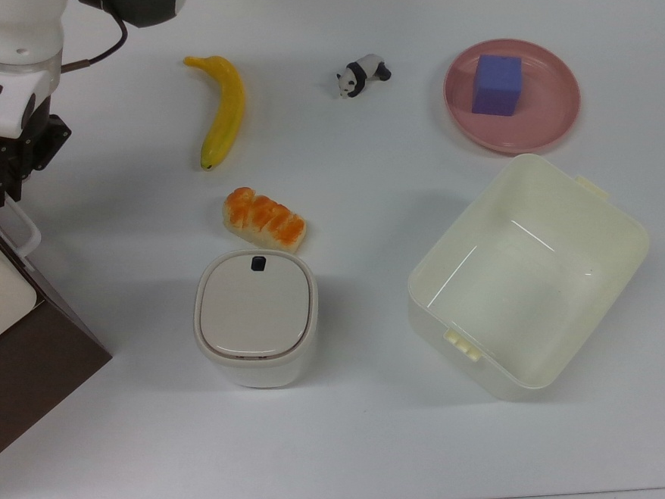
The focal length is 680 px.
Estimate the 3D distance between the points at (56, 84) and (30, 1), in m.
0.112
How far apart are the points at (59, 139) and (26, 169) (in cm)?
4.8
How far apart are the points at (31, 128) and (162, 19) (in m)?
0.162
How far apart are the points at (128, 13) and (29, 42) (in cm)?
9.3
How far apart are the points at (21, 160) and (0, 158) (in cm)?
3.0
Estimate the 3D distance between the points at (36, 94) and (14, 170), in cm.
17.4
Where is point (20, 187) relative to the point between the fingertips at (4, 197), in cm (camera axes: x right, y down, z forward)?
2.3, -1.0, -1.1
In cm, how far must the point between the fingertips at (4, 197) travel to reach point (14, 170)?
4.5
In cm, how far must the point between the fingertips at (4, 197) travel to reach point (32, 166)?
5.4
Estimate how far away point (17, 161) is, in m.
0.708
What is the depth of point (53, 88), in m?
0.619
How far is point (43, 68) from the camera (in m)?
0.585
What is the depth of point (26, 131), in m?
0.639
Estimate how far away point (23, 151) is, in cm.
68.8
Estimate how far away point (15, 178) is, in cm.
72.7
